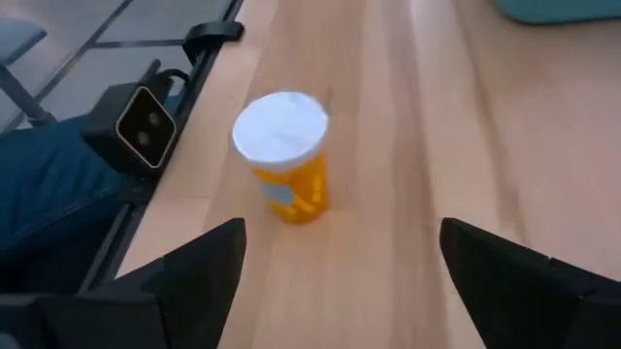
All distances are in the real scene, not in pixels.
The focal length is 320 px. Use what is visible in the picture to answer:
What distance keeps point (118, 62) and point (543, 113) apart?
2104mm

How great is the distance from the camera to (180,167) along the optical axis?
0.23 metres

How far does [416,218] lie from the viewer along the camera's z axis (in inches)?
7.18

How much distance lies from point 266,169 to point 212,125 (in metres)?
0.12

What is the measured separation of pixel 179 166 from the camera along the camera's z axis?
0.748ft

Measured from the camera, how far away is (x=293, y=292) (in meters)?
0.17

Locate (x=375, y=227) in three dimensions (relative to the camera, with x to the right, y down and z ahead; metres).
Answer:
(0.037, 0.030, 0.183)

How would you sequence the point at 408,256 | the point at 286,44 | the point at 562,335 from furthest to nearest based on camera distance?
1. the point at 286,44
2. the point at 408,256
3. the point at 562,335

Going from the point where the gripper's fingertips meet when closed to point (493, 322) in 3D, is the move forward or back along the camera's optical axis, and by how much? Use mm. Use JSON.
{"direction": "back", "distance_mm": 29}

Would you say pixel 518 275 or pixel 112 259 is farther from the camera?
pixel 112 259

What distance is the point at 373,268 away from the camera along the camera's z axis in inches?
6.67

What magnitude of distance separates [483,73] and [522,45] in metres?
0.05

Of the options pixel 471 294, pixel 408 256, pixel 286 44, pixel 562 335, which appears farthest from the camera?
pixel 286 44

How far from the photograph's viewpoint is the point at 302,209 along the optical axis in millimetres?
180

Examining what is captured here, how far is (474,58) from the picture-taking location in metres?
0.25

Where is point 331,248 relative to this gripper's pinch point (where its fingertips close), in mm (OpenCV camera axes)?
(0, 23, 69)

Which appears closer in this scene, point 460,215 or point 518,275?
point 518,275

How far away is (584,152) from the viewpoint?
7.60 inches

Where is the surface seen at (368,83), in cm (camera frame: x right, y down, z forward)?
(4.5, -7.4, 25.3)

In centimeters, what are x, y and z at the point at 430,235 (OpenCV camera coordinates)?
(6.6, 3.3, 17.6)

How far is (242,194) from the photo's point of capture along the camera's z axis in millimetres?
208

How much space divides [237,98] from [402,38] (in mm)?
156

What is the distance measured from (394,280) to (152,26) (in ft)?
7.58

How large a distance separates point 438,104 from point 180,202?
19.5 cm

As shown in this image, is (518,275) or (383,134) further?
(383,134)

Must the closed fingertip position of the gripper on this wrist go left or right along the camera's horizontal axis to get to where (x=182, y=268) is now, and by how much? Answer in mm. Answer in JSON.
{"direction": "left", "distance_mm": 39}

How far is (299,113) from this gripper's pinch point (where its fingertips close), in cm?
6.6
